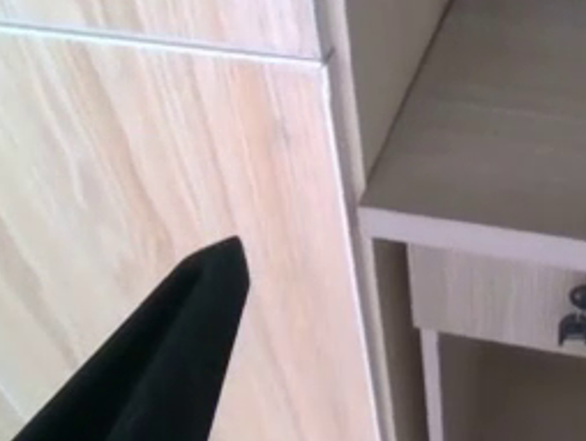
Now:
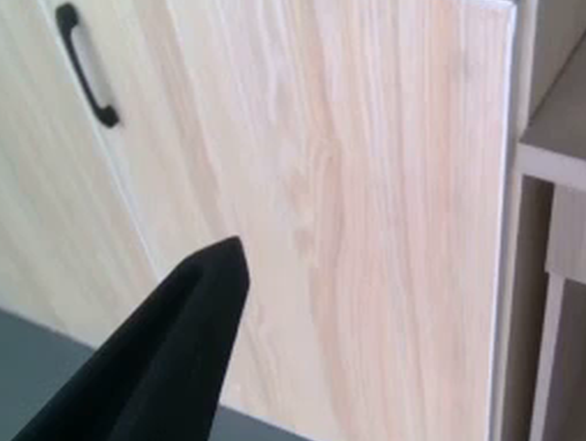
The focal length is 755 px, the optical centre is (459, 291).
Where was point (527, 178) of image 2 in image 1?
[376, 241]
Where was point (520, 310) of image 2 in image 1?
[397, 365]
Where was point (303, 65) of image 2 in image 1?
[104, 149]
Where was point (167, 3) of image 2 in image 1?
out of view
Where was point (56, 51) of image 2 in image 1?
out of view
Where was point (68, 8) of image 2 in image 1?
out of view
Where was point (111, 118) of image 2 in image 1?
out of view
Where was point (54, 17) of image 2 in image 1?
out of view
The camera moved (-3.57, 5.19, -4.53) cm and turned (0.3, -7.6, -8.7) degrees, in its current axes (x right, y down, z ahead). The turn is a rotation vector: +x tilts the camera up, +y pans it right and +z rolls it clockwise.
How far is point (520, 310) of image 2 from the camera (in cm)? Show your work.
In image 1: (397, 365)
Lens distortion: small
With the camera's turn undone = (397, 365) rotated by (-0.3, 7.6, 8.7) degrees = (486, 366)
Parallax in y = 366 - 310 = 56 px
Pixels from centre = 366 - 291 = 75 px
Depth = (focal length · move down - pixels from centre · move ahead) / parallax = (755 · 5.19 - 75 · (-4.53)) / 56 = (3918.45 - (-339.75)) / 56 = 4258.2 / 56 = 76.0 cm
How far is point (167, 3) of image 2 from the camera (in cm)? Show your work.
In image 1: out of view, so can't triangulate
Depth by eye ≈ 61.1 cm
